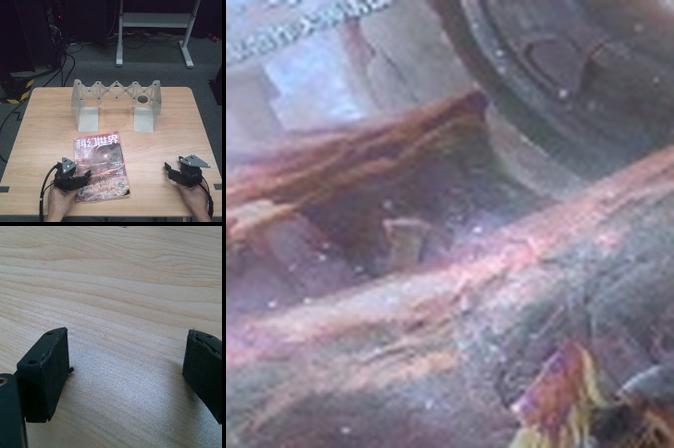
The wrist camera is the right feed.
[request] Which is farther from the spot the photo was taken from, the point at <561, 53> or the magazine located at <526, 237>?
(A) the magazine located at <526, 237>
(B) the point at <561, 53>
[reply] B
[request] The point at <432, 29> is how far from the camera?
(A) 0.235 m
(B) 0.093 m
(C) 0.148 m
(D) 0.373 m
[reply] C
[request] Can you tell me which is farther away, the point at <534, 355> or the point at <601, 45>?
(A) the point at <601, 45>
(B) the point at <534, 355>
[reply] A
[request] I'm trying to figure out how much farther back the point at <467, 48> is than the point at <326, 300>. Any idea?
(A) 0.067 m
(B) 0.043 m
[reply] B
